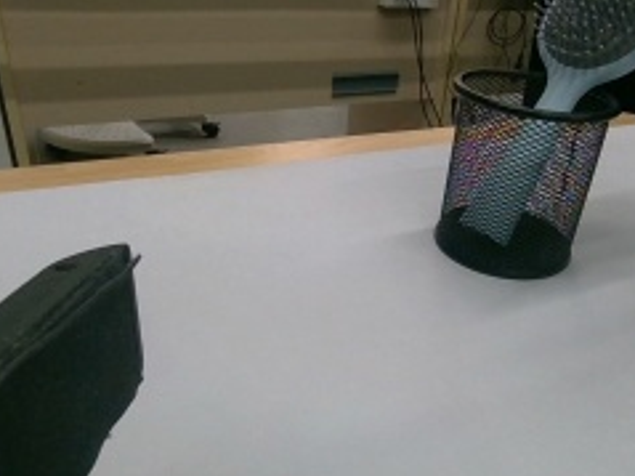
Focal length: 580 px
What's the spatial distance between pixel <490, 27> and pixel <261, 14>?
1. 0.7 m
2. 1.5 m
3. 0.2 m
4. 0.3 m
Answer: 1
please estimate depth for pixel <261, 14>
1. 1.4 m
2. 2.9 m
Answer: 1
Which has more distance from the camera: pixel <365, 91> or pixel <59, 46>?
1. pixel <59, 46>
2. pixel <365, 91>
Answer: 2
